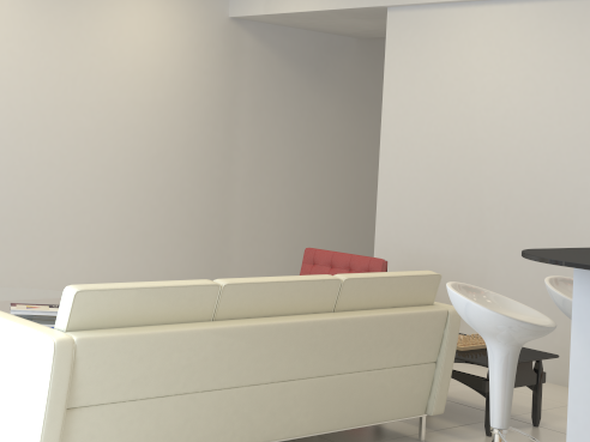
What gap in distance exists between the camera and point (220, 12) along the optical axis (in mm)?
10122

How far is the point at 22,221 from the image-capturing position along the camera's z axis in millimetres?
8818

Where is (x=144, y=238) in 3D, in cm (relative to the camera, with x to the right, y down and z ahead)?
(-138, 17, 975)

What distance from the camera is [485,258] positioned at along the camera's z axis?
27.2 ft

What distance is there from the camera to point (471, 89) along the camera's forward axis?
27.3 ft

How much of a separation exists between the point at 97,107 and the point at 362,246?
3824 millimetres

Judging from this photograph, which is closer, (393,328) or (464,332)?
(393,328)

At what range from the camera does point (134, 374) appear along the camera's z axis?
176 inches

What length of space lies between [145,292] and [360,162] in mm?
7431

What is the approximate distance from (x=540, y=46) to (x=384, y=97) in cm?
150

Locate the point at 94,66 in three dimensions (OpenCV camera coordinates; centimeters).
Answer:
(-176, -135, 916)

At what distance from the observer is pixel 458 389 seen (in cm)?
743

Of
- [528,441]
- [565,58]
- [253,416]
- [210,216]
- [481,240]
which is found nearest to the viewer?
[253,416]

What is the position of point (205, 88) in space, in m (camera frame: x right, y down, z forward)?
(-0.85, -1.27, 10.09)

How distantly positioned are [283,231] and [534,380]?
187 inches

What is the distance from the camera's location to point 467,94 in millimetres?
8360

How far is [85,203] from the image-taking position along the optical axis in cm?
925

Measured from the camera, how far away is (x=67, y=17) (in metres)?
8.91

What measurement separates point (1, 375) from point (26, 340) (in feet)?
0.81

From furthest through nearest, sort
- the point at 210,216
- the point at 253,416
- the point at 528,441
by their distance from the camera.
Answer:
1. the point at 210,216
2. the point at 528,441
3. the point at 253,416

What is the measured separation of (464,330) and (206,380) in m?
4.03

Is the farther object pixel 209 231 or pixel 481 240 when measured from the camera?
pixel 209 231

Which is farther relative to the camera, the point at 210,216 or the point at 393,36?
the point at 210,216
